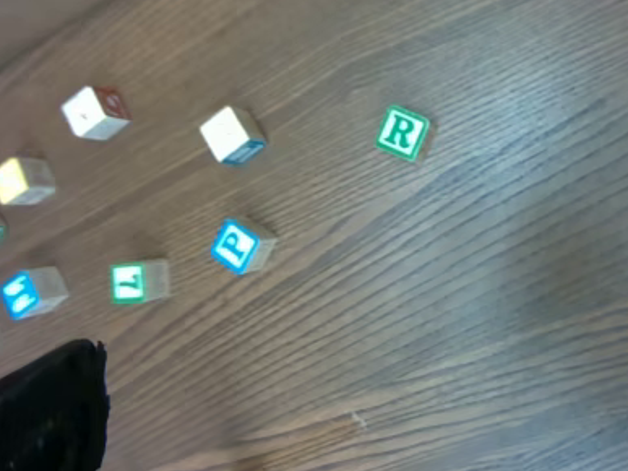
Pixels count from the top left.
finger-to-cream cube seen at (x=94, y=112) gap (centimetres) ... 39.2
